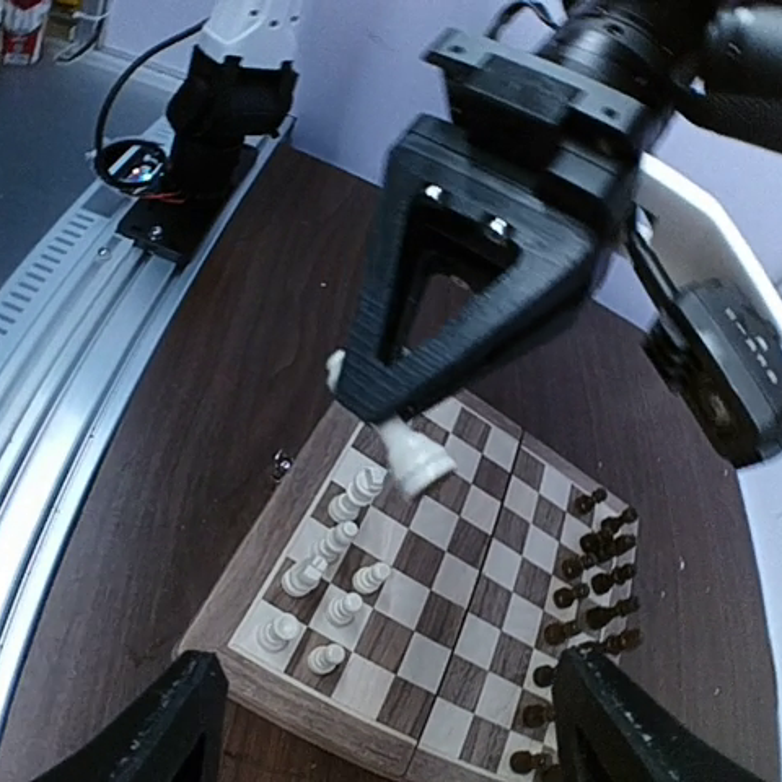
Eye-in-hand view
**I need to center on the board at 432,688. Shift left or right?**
right

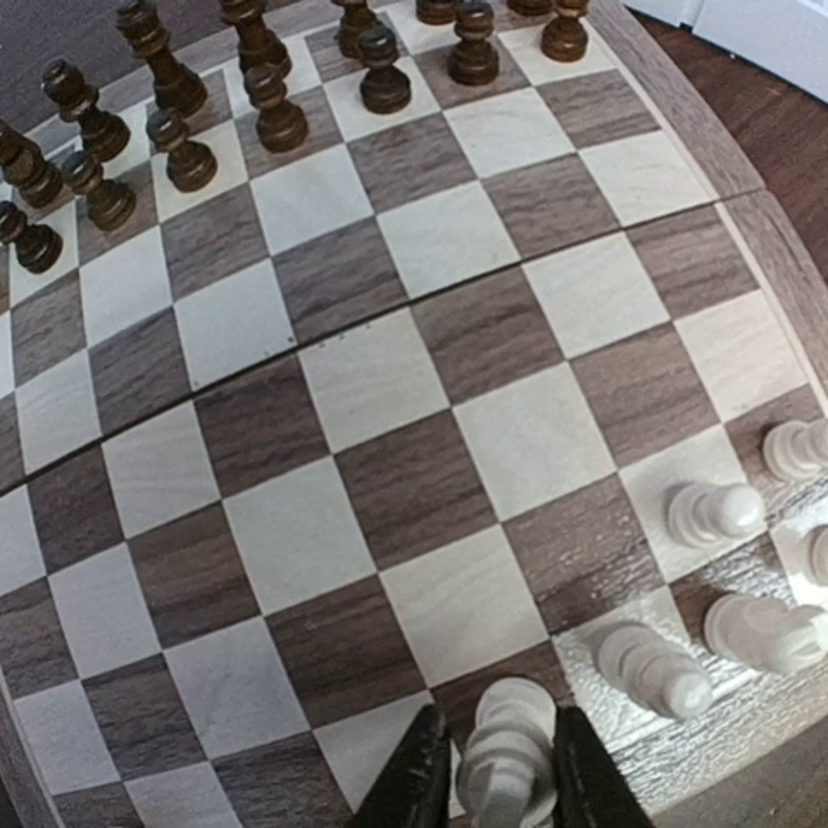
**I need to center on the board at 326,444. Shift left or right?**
left

